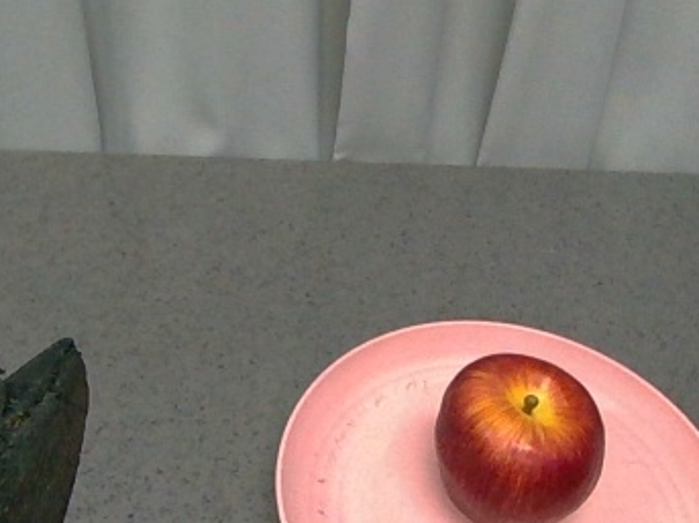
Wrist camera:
Seen from the camera, the spot at (498,436) lies at a depth of 0.366 m.
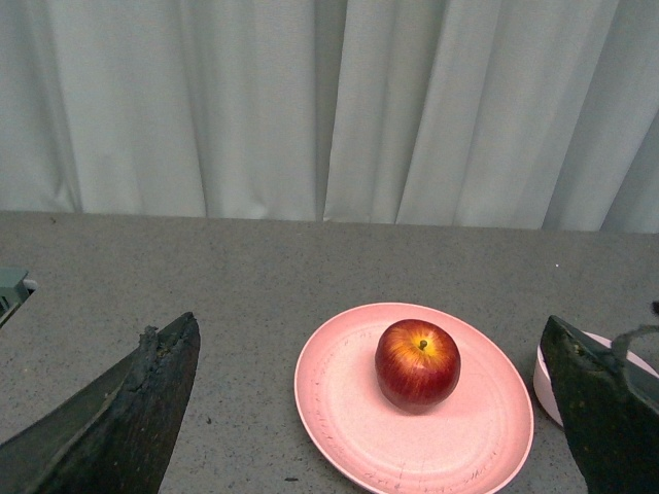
Seen from the camera, the spot at (82,325) lies at a depth of 0.473 m.
